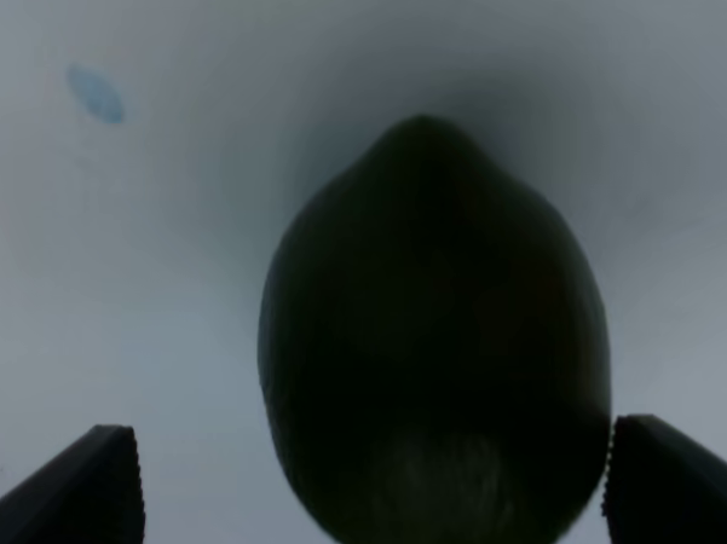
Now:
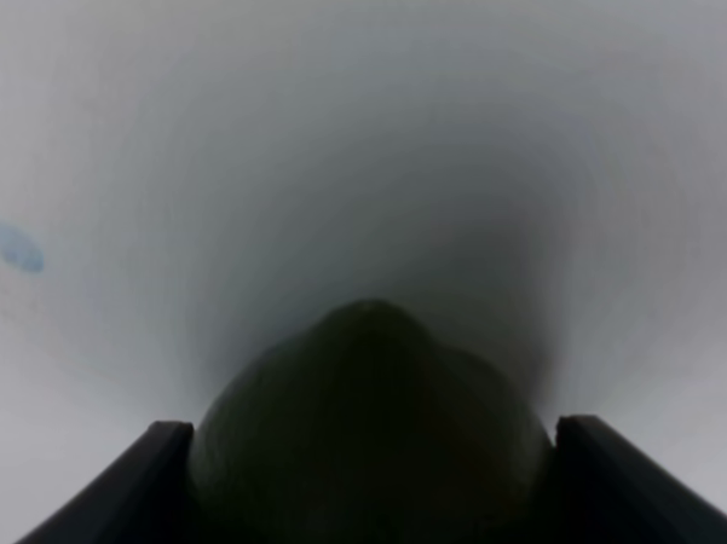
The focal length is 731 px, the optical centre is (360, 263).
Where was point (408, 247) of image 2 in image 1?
[439, 98]
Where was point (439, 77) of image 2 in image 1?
out of view
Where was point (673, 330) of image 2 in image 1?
[668, 178]
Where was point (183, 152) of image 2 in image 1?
[245, 8]
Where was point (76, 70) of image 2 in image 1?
out of view
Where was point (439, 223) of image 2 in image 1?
[467, 74]
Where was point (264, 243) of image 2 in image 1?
[312, 97]
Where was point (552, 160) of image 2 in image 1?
[566, 11]
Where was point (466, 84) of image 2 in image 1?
out of view
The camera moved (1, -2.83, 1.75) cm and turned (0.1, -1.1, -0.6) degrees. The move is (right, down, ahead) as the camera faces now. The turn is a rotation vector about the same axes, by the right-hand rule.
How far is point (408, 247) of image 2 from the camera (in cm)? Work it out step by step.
In image 1: (439, 98)
Lens distortion: small
Without the rotation = (439, 98) rotated by (-0.1, 1.1, 0.6) degrees = (455, 100)
Disparity in y = 100 − 247 = -147 px
Pixels from centre = 100 − 263 = -163 px
Depth = (focal length × move down − pixels from centre × move ahead) / disparity = (731 × (-2.83) − (-163) × 1.75) / (-147) = (-2068.73 − (-285.25)) / (-147) = -1783.48 / (-147) = 12.1 cm
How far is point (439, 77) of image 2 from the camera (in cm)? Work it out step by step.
In image 1: out of view, so can't triangulate
Depth ≈ 10.7 cm
